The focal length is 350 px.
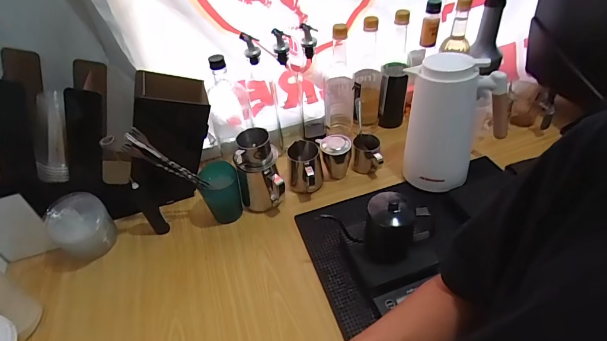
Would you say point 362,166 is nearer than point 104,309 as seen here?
No

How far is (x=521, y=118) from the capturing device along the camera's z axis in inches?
33.36

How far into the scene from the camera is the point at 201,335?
0.565 metres

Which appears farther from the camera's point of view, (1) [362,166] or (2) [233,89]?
(1) [362,166]

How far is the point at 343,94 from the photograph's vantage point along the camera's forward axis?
83.8cm

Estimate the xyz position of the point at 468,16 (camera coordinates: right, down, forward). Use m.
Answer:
(0.358, -0.333, 0.763)

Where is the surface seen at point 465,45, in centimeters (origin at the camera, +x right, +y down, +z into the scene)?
(38.4, -29.8, 83.8)

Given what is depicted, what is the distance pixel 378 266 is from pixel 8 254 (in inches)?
27.34

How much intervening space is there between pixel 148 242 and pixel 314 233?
0.326 m

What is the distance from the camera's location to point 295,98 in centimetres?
80.6

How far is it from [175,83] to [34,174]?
29.3 cm

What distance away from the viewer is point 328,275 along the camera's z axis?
611mm

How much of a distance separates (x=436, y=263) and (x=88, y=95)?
621 mm

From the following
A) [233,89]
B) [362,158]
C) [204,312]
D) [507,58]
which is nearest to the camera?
[204,312]

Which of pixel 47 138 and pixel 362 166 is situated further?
pixel 362 166

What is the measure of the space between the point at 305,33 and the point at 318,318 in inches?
20.52

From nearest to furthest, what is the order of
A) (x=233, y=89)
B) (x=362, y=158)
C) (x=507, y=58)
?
1. (x=233, y=89)
2. (x=362, y=158)
3. (x=507, y=58)

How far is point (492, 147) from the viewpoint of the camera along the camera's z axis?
802 millimetres

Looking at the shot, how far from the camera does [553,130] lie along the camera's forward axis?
0.815 metres

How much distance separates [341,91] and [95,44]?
502 millimetres

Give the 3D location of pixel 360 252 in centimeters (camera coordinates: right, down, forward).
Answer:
(9.4, 13.6, 58.4)

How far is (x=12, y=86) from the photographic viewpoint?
0.520 meters

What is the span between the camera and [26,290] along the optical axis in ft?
2.002
